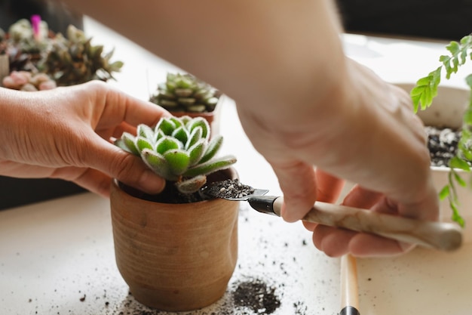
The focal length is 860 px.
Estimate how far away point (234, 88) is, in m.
0.457
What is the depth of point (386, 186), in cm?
50.0
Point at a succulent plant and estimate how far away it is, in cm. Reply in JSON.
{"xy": [179, 150], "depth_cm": 63.4}
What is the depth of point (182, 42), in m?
0.445
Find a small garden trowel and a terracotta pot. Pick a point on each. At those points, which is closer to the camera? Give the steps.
Small garden trowel: pixel (358, 219), depth ≈ 53.1 cm
Terracotta pot: pixel (175, 248), depth ≈ 64.3 cm
Comparison: 53.1 < 64.3
Closer to the camera: small garden trowel
